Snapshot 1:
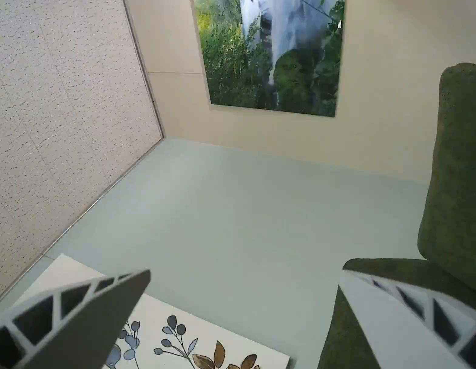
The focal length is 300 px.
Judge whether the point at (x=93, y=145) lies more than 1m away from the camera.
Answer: yes
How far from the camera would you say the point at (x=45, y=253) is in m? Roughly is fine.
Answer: 1.5
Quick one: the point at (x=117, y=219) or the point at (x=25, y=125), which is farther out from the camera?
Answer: point at (x=117, y=219)
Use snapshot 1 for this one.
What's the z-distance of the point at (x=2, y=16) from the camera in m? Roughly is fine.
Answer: 1.1
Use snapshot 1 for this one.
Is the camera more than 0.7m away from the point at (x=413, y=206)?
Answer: yes
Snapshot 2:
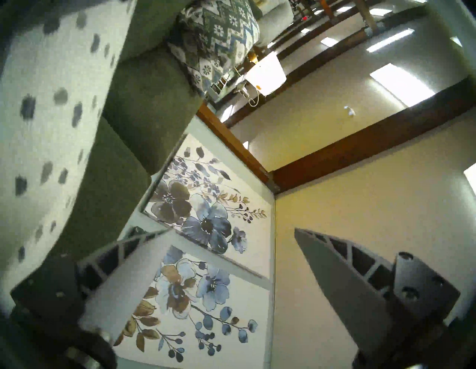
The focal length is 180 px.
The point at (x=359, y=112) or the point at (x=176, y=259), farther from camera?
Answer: point at (x=359, y=112)
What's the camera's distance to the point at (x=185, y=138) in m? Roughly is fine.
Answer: 1.5
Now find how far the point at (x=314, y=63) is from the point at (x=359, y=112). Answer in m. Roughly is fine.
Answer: 2.6
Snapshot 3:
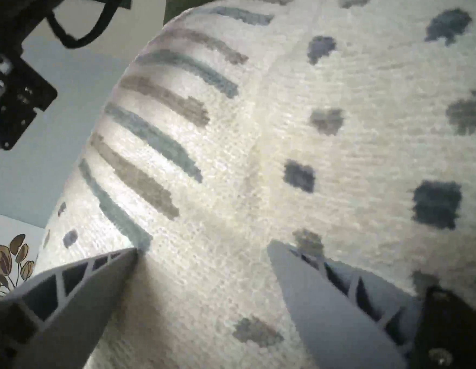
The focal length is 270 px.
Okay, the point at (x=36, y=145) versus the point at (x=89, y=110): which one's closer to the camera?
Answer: point at (x=36, y=145)
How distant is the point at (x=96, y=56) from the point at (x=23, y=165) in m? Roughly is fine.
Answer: 0.9
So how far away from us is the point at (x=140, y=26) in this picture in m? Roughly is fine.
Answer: 1.4
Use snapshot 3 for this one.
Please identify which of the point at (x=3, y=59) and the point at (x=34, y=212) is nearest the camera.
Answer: point at (x=3, y=59)
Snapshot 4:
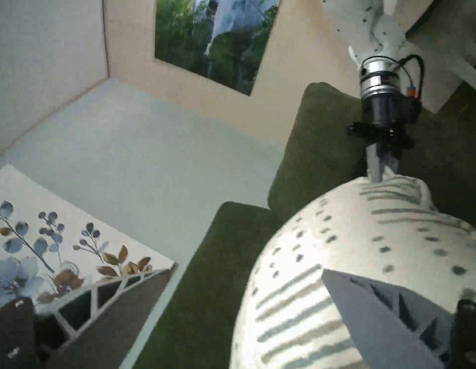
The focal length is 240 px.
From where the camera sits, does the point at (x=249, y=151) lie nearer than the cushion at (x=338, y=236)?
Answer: no
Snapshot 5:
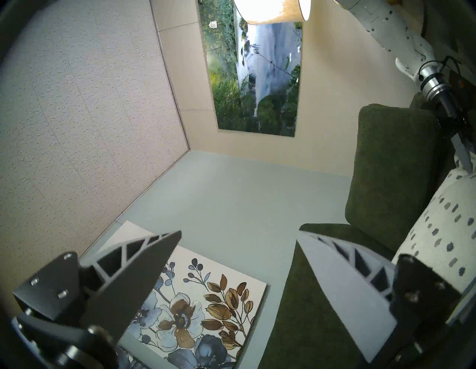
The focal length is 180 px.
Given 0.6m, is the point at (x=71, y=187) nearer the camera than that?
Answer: no
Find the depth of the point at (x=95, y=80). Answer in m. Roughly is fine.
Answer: 1.1
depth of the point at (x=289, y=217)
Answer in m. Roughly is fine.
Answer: 1.4
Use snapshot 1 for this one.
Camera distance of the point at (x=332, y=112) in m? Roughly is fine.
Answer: 1.6
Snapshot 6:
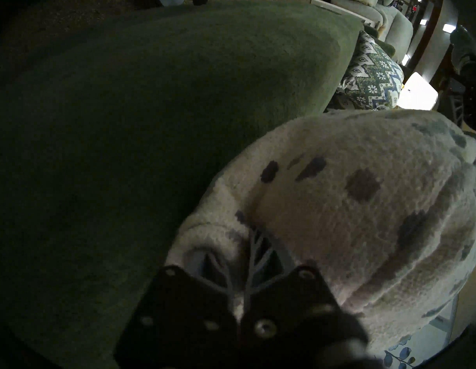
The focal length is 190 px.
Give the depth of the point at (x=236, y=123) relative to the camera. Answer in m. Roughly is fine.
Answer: 0.2
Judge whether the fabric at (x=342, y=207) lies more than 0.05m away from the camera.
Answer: yes
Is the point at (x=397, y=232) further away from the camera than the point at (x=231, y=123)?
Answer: no
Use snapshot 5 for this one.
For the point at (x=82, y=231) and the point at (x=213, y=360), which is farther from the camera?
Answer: point at (x=82, y=231)
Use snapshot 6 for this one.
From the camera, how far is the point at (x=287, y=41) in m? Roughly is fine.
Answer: 0.3
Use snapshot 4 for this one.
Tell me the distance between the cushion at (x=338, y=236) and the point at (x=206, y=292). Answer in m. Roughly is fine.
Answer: 0.6
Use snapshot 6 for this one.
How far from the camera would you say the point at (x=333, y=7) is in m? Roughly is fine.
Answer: 1.3
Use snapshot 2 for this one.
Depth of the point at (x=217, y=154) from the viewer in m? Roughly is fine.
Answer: 1.8
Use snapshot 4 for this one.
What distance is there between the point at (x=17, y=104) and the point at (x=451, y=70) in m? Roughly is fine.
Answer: 2.3
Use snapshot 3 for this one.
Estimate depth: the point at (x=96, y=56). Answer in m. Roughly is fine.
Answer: 1.5
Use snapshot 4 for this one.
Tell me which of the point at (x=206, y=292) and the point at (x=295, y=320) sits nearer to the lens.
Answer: point at (x=295, y=320)
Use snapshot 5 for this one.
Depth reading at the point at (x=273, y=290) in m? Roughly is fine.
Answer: 1.0
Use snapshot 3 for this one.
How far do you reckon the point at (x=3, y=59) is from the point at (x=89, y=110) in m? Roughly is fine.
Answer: 1.4
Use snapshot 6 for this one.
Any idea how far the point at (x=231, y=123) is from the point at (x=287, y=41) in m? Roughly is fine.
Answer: 0.2
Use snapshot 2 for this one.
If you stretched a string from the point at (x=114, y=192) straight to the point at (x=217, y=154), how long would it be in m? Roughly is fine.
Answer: 1.3
